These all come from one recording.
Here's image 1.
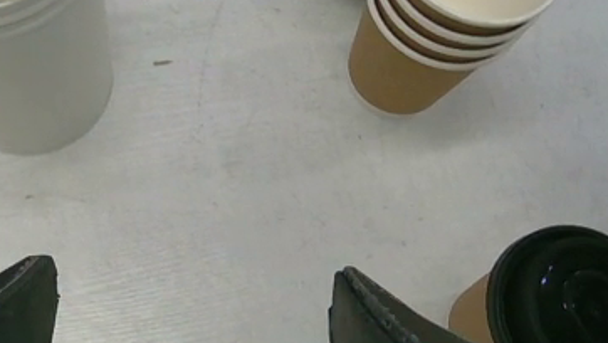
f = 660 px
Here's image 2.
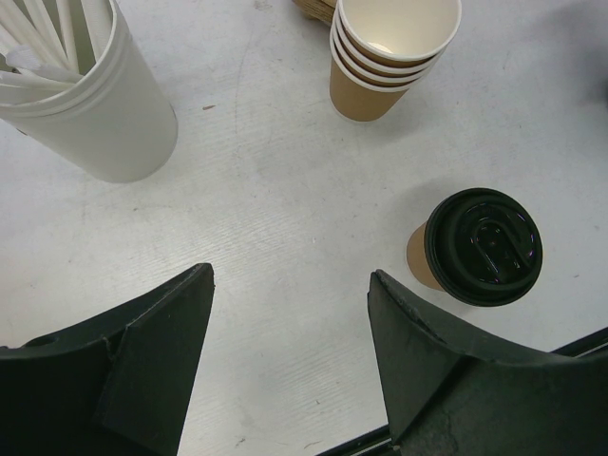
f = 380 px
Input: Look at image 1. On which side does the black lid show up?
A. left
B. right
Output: B.
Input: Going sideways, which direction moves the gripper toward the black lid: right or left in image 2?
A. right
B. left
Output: A.
